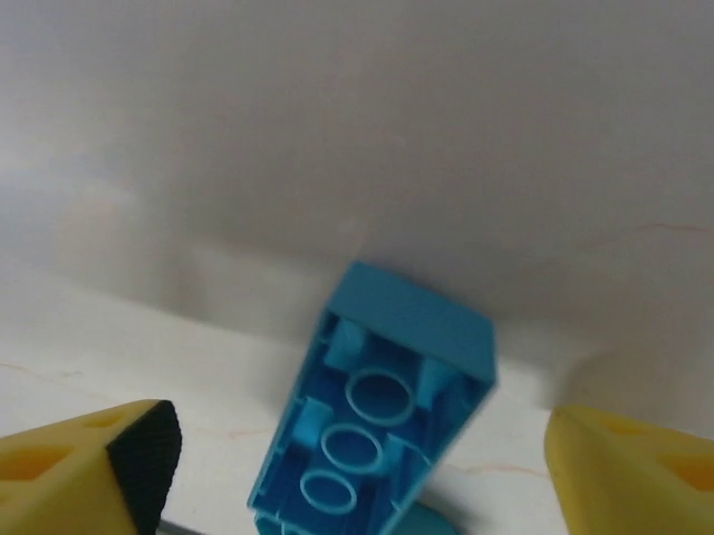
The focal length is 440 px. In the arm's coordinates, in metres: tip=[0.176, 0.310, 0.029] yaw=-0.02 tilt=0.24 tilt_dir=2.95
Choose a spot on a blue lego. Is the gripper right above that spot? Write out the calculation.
Blue lego: at (397, 370)
Going straight down, the gripper lands at: (361, 424)
Error right in the image: about 0.008 m
Error up in the image: about 0.019 m
Image right, in the arm's axes = (cos(yaw), sin(yaw)) = (cos(-0.02), sin(-0.02)) = (1.000, -0.020)
Image up, in the arm's axes = (-sin(yaw), cos(yaw)) = (0.020, 1.000)
Move = error right * image right + error up * image up = 0.008 * (1.000, -0.020) + 0.019 * (0.020, 1.000) = (0.008, 0.019) m
New position = tip + move = (0.176, 0.310) + (0.008, 0.019) = (0.184, 0.329) m
Length of the move = sqrt(0.008^2 + 0.019^2) = 0.021 m
Lined up (within 0.02 m)? 0.021 >= 0.02, so no
